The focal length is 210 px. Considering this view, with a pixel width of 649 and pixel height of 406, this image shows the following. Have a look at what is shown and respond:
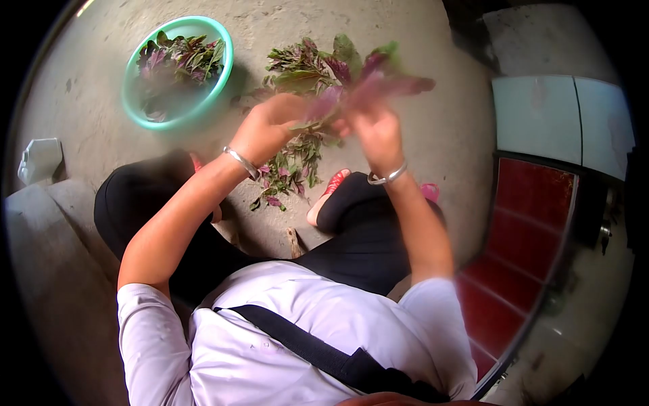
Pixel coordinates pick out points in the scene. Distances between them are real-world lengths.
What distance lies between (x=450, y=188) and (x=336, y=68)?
1.060m

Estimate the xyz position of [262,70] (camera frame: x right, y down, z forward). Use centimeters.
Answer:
(-19.1, -41.4, 54.3)

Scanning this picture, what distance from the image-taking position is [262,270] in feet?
1.042

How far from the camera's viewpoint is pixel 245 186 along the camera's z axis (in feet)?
2.068

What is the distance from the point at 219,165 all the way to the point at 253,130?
5.2cm

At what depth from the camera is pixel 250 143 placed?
0.677 ft

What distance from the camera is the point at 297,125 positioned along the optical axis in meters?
0.231

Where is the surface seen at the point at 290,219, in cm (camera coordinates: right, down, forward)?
(-11.3, 6.5, 71.4)

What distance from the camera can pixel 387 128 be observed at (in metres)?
0.231

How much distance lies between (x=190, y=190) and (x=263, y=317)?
0.153 m

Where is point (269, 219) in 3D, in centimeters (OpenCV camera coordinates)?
(-18.0, 6.3, 68.7)

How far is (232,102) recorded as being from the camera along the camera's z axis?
523 millimetres

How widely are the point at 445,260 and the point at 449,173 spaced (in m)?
0.872

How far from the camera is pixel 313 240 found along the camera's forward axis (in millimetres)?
765

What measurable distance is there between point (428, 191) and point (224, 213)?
2.801ft

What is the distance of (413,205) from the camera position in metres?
0.272

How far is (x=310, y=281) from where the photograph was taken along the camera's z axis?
261 mm
